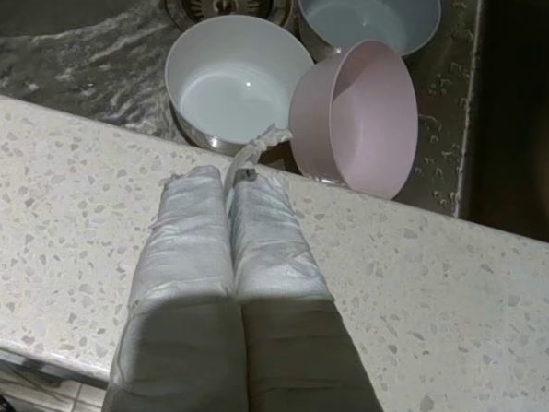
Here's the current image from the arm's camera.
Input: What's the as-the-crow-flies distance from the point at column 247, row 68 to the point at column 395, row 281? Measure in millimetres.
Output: 333mm
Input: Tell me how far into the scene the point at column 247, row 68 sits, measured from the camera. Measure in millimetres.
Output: 529mm
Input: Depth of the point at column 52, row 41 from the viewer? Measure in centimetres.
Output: 52.5cm
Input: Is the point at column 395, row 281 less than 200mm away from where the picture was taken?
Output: No
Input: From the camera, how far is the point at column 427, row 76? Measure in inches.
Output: 22.7in
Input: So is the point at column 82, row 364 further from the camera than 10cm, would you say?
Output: Yes
